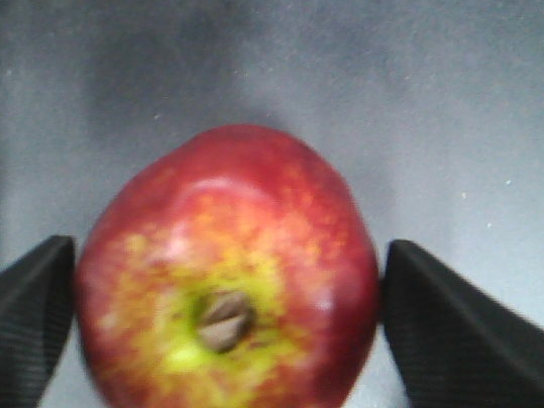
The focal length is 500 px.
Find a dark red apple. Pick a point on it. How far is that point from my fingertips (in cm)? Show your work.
Where the fingertips would meet: pixel (234, 275), depth ≈ 12.0 cm
Dark red apple: pixel (226, 281), depth ≈ 9.7 cm
Ahead = object depth - fingertip depth = 9.7 - 12.0 = -2.3 cm
Right of the fingertips ≈ -0.2 cm
Down from the fingertips ≈ -0.5 cm
Distance = sqrt(ahead^2 + right^2 + down^2) = sqrt((-2.3)^2 + (-0.2)^2 + (-0.5)^2) = 2.4 cm
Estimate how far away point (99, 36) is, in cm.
17.3
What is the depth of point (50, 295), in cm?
10.3
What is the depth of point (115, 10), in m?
0.17
